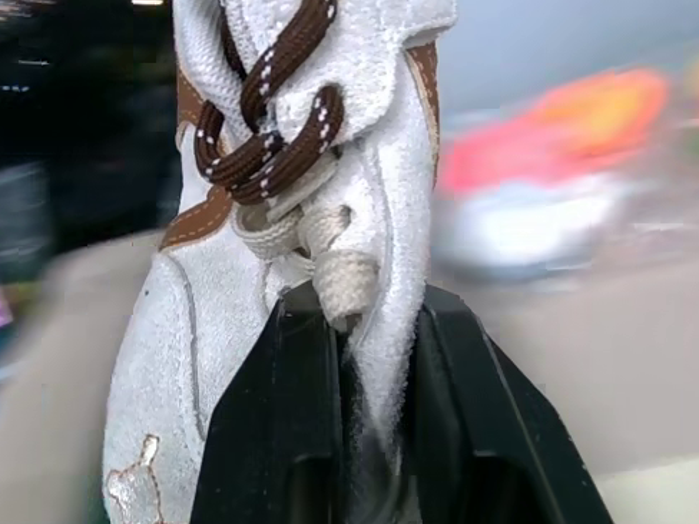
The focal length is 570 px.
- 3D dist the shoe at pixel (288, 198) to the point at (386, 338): 2.5 centimeters
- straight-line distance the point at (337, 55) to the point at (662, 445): 25.9 centimeters
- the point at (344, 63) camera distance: 7.9 centimeters
